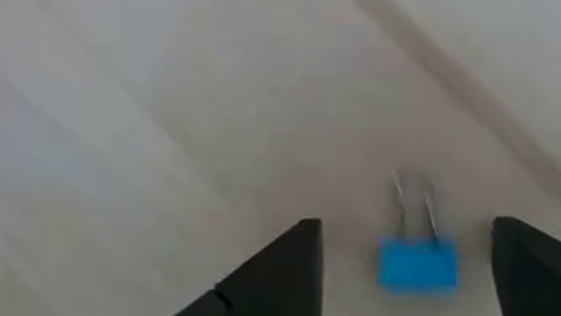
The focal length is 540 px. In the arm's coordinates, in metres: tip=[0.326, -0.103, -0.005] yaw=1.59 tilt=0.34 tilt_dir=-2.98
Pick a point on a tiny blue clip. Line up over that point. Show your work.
Tiny blue clip: at (417, 265)
Going straight down, the gripper lands at: (403, 232)
Gap right in the image ≈ 0.003 m
Gap up in the image ≈ -0.006 m
Image right, in the arm's axes = (cos(yaw), sin(yaw)) = (cos(1.59), sin(1.59)) = (-0.019, 1.000)
Image up, in the arm's axes = (-sin(yaw), cos(yaw)) = (-1.000, -0.019)
Move = gap right × image right + gap up × image up = 0.003 × (-0.019, 1.000) + (-0.006) × (-1.000, -0.019) = (0.006, 0.003) m
Goal = tip + move = (0.326, -0.103) + (0.006, 0.003) = (0.332, -0.100) m
Distance to move = √(0.006² + 0.003²) = 0.007 m
Lined up to begin with (within 0.02 m)? 0.007 < 0.02, so yes
